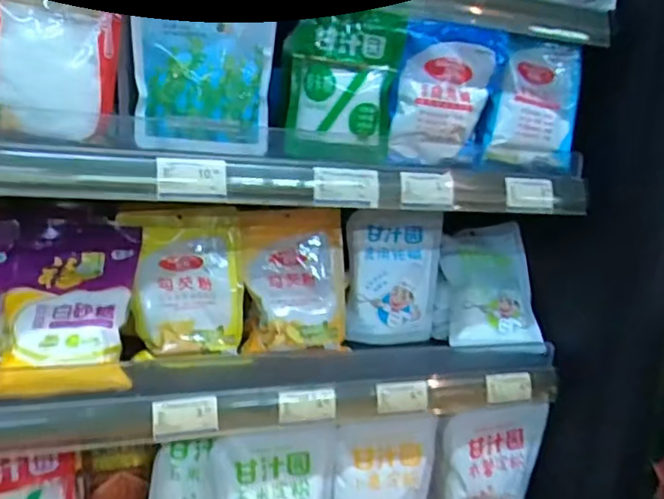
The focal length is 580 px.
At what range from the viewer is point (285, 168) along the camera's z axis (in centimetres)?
61.4

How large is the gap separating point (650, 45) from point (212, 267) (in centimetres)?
57.4

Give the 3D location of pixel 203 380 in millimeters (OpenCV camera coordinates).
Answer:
(-151, 153, 680)

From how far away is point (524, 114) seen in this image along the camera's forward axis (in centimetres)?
71.0

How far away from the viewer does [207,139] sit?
0.591 metres

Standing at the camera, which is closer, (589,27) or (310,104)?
(310,104)

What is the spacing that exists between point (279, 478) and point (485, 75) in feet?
1.769

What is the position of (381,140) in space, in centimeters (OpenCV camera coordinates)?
(5.6, -12.2, 65.2)

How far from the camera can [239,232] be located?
29.63 inches

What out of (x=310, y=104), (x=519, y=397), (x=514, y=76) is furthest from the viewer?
(x=519, y=397)

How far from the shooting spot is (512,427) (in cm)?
81.7

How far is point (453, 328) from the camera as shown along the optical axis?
838 millimetres

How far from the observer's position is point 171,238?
2.409 ft

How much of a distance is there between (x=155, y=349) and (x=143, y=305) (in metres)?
0.055

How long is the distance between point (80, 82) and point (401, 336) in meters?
0.535

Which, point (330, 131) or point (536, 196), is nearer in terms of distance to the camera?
point (330, 131)

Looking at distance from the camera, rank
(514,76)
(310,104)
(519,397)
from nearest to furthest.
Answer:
(310,104)
(514,76)
(519,397)

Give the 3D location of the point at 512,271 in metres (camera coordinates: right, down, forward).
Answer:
(0.277, 0.034, 0.892)

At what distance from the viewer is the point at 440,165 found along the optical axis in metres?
0.669

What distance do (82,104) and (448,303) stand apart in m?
0.556

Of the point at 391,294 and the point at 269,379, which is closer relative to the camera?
the point at 269,379

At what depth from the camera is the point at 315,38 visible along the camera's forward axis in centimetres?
61.5

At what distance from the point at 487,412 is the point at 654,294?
259 mm
